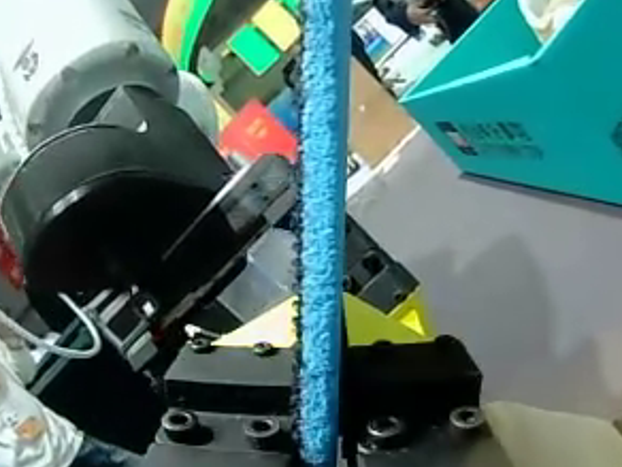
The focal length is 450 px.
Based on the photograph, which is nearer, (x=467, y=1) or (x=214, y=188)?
(x=214, y=188)

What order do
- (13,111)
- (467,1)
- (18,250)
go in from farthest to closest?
(467,1), (13,111), (18,250)

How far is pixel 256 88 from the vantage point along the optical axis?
23.472 feet

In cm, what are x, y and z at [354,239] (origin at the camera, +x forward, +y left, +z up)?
(16.9, -1.6, -0.2)

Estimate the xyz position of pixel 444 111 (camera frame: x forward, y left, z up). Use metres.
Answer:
(0.464, -0.146, 0.129)

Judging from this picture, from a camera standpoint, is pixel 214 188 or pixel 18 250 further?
pixel 214 188

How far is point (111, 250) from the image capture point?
157 mm

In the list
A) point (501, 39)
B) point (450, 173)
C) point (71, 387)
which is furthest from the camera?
point (71, 387)

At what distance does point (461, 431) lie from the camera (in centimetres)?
7.4

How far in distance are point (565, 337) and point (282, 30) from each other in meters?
7.38

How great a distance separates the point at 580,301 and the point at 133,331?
0.896 feet

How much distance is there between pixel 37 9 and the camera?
7.54 inches

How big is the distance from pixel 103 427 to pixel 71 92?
2201 millimetres

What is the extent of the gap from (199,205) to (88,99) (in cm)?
8.2

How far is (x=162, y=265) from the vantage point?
19.2 centimetres

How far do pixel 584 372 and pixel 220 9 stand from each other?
7818 millimetres

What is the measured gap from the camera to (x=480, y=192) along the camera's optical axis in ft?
1.74

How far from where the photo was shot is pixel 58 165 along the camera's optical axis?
12.9 cm

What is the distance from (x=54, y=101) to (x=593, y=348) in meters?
0.32

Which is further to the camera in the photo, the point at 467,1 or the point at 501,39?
the point at 467,1

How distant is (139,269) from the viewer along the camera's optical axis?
182 mm

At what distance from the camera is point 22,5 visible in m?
0.19

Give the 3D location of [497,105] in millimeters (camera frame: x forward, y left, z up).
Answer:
(336, -153, 100)
